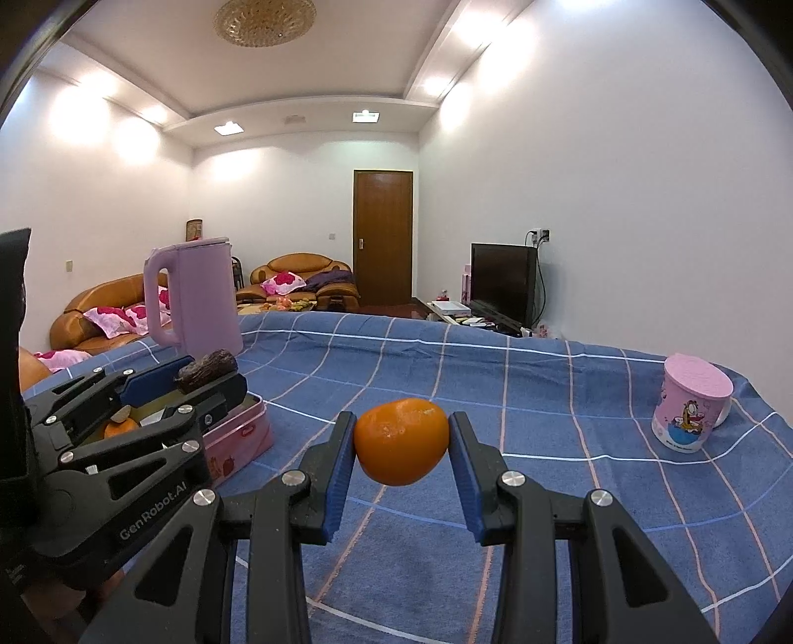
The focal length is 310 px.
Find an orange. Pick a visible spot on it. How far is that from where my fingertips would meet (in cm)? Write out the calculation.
Where the fingertips would meet: at (402, 425), depth ≈ 12.9 cm
Orange: at (401, 442), depth ≈ 10.1 cm
Ahead = object depth - fingertip depth = 10.1 - 12.9 = -2.8 cm
Right of the fingertips ≈ 0.0 cm
Down from the fingertips ≈ -0.2 cm
Distance = sqrt(ahead^2 + right^2 + down^2) = sqrt((-2.8)^2 + 0.0^2 + (-0.2)^2) = 2.8 cm
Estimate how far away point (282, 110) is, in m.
2.825
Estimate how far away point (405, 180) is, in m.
4.091
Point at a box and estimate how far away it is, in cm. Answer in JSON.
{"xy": [237, 439], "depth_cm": 22.7}
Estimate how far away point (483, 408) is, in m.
0.341
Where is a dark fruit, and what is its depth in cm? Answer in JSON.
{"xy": [205, 369], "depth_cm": 13.7}
